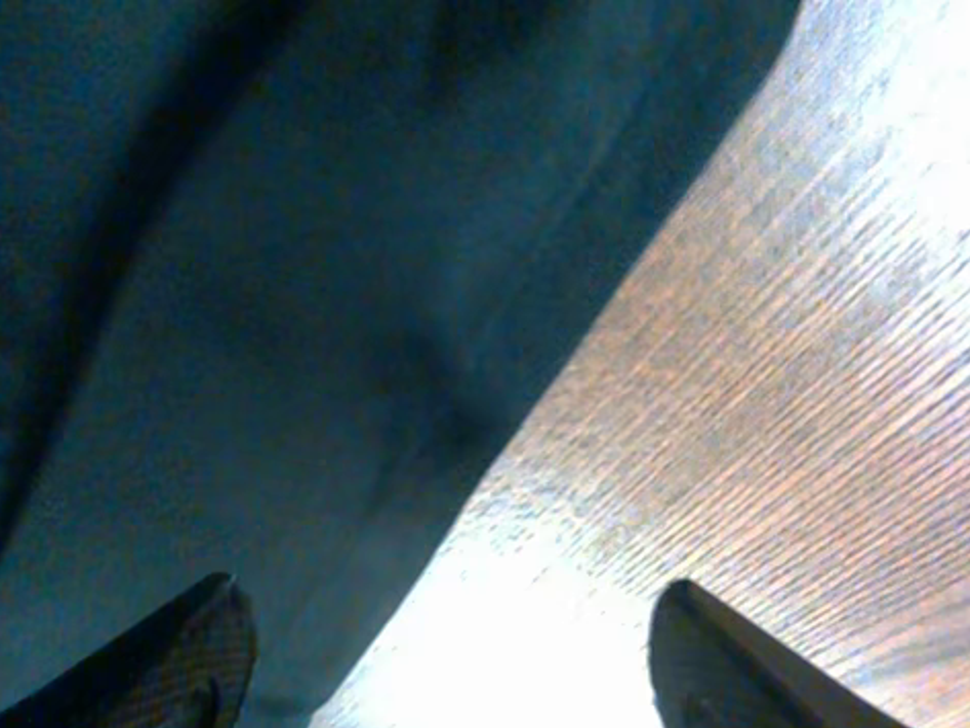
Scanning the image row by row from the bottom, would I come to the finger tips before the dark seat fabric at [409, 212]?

Yes.

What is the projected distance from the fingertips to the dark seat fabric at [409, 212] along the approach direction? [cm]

4.3 cm along the approach axis.

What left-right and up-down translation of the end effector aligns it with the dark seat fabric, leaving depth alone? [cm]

Adjust 0.7 cm to the left and 4.8 cm up.

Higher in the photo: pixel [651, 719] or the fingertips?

The fingertips are higher in the photo.

